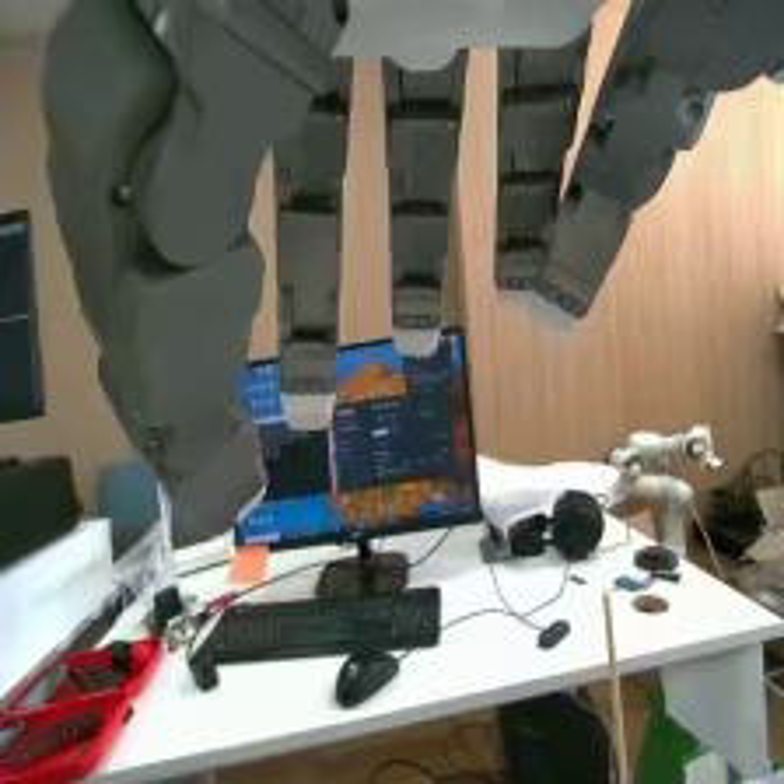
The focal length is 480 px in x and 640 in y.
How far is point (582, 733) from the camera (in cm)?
98.8
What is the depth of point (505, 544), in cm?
111.2
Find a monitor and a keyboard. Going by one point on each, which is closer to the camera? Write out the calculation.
Monitor: pixel (397, 456), depth ≈ 105.3 cm
Keyboard: pixel (407, 617), depth ≈ 87.0 cm
Depths: 87.0 < 105.3
Closer: keyboard
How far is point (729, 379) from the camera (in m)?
2.894
